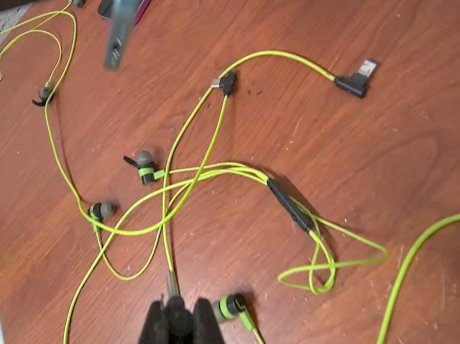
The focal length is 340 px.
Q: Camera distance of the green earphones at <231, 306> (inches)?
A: 7.4 inches
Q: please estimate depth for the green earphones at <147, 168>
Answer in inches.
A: 10.2 inches
